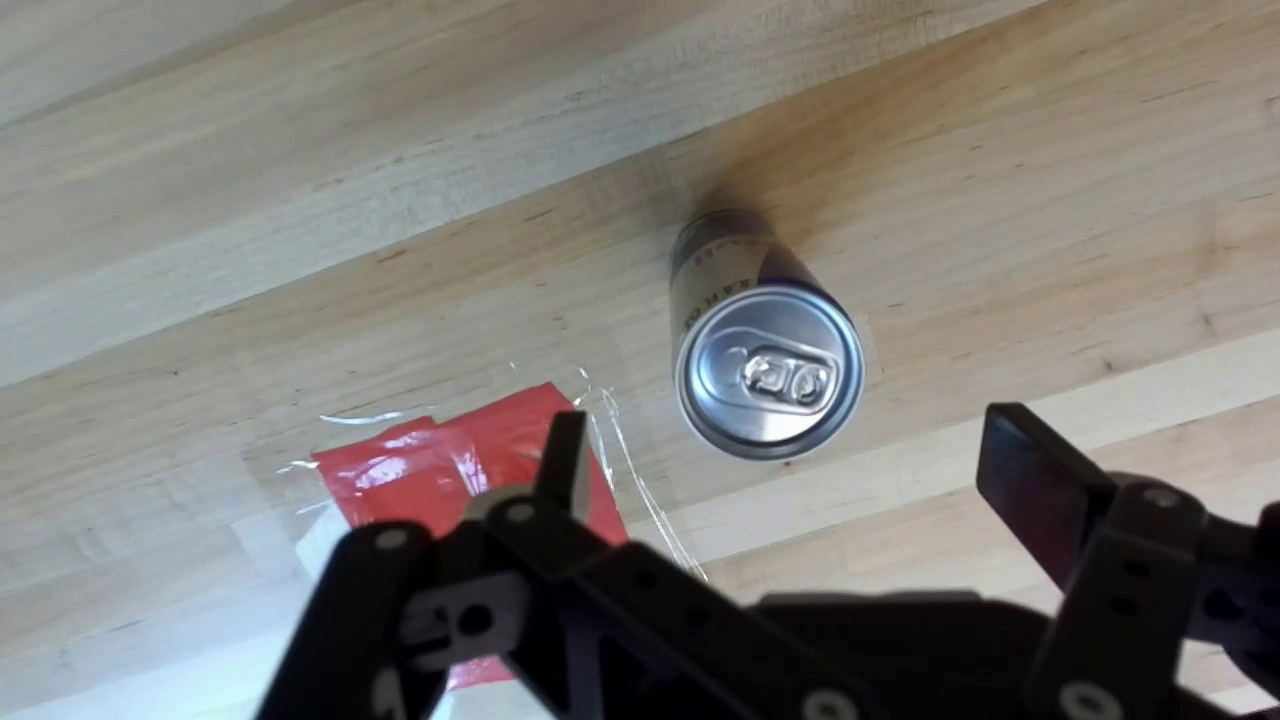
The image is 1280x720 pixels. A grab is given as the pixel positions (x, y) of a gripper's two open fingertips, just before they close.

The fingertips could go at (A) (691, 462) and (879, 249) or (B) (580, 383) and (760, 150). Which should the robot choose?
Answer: A

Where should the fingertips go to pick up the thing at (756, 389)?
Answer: [[644, 385], [869, 293]]

